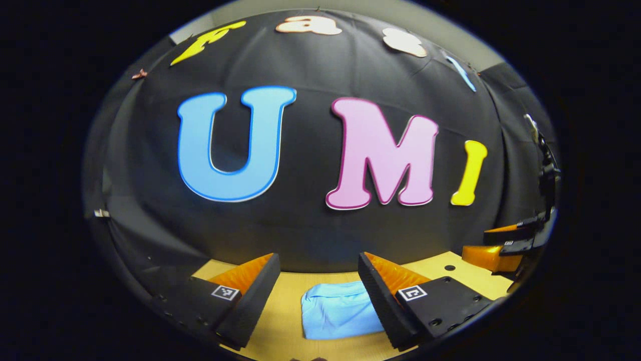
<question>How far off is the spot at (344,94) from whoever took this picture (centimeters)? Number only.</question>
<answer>36.1</answer>
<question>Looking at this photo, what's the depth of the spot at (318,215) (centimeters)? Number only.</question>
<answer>40.8</answer>
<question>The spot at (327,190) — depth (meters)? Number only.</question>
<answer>0.392</answer>
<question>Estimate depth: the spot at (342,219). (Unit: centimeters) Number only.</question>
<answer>41.8</answer>
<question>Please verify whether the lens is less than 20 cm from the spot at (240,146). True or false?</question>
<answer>false</answer>
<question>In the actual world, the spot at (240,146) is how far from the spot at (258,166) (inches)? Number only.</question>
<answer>2.9</answer>
